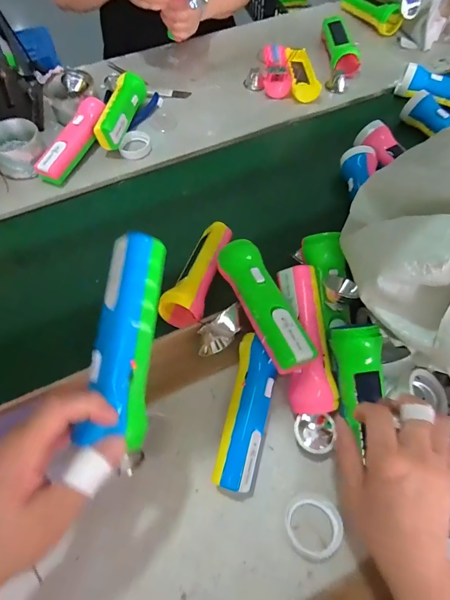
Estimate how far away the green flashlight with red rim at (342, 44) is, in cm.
69.8
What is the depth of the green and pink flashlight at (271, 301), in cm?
38.9
